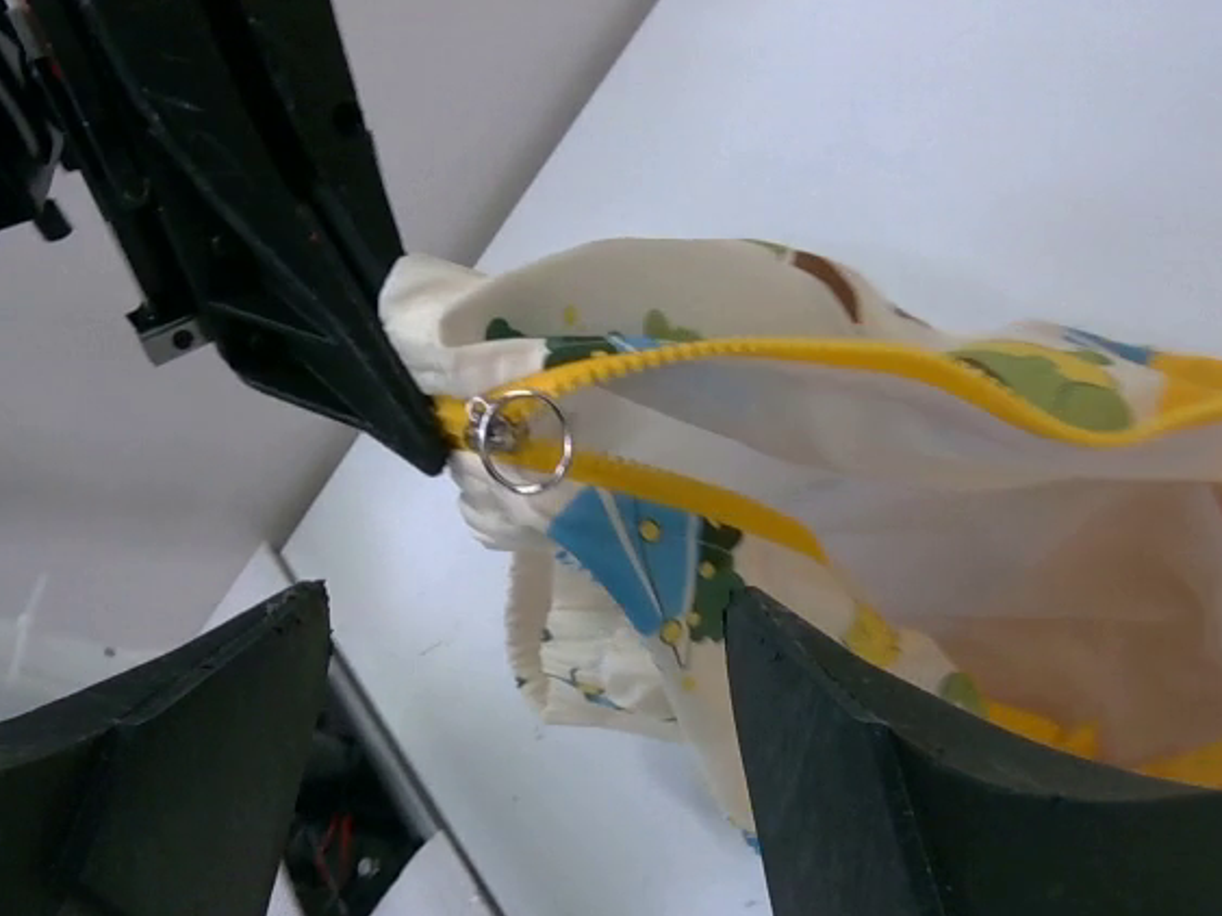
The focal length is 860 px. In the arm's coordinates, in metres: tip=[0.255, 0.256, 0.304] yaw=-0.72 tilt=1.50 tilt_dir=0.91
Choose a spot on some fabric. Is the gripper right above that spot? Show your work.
Fabric: pixel (888, 461)
Where the gripper would land: (1008, 866)
Gap right in the picture: about 0.045 m, ignoring height (the point only appears left of the landing spot because of the viewpoint)
Gap up in the picture: about 0.058 m
Picture right, in the arm's axes = (cos(yaw), sin(yaw)) = (cos(-0.72), sin(-0.72)) = (0.752, -0.659)
Picture up, in the arm's axes = (-sin(yaw), cos(yaw)) = (0.659, 0.752)
Move = gap right * picture right + gap up * picture up = 0.045 * (0.752, -0.659) + 0.058 * (0.659, 0.752) = (0.072, 0.014) m
Target = tip + move = (0.255, 0.256) + (0.072, 0.014) = (0.327, 0.270) m
Length of the move = sqrt(0.072^2 + 0.014^2) = 0.073 m
Lined up (within 0.02 m)? 0.073 >= 0.02, so no
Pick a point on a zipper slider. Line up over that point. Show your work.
Zipper slider: pixel (491, 433)
Where the gripper would land: (1008, 866)
Gap right in the picture: about -0.011 m
Gap up in the picture: about 0.043 m
Picture right, in the arm's axes = (cos(yaw), sin(yaw)) = (cos(-0.72), sin(-0.72)) = (0.752, -0.659)
Picture up, in the arm's axes = (-sin(yaw), cos(yaw)) = (0.659, 0.752)
Move = gap right * picture right + gap up * picture up = -0.011 * (0.752, -0.659) + 0.043 * (0.659, 0.752) = (0.020, 0.040) m
Target = tip + move = (0.255, 0.256) + (0.020, 0.040) = (0.275, 0.296) m
Length of the move = sqrt(0.020^2 + 0.040^2) = 0.045 m
Lined up to begin with (within 0.02 m)? 0.045 >= 0.02, so no
